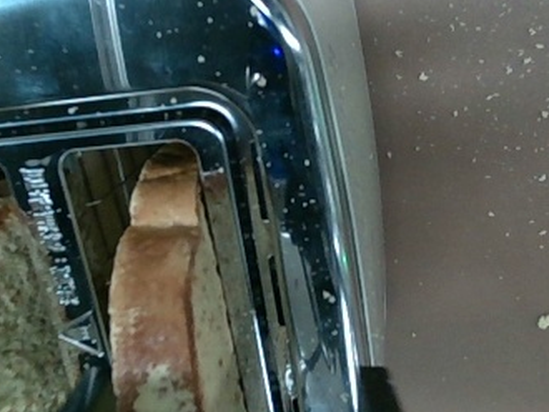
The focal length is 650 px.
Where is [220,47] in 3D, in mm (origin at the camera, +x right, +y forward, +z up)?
(-12, 142, 36)

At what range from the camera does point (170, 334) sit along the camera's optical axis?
13.2 cm

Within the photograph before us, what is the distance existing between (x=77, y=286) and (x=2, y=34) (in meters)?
0.069

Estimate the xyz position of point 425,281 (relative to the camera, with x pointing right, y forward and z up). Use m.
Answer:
(0.083, 0.360, -0.041)

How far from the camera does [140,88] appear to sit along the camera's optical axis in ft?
0.485

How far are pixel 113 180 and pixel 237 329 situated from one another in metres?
0.052

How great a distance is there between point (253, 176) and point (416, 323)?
245 millimetres

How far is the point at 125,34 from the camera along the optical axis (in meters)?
0.143

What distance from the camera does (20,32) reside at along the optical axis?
14.6cm

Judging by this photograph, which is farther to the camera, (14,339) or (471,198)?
(471,198)

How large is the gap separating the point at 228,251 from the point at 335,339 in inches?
1.48

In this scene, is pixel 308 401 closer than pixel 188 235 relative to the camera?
No

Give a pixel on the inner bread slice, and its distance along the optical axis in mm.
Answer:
(172, 362), 131 mm

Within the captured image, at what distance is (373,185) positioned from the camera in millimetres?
330

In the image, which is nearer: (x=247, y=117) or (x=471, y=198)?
(x=247, y=117)

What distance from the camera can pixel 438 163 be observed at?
332mm

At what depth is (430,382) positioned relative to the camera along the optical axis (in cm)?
38.6

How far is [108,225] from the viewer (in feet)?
0.581
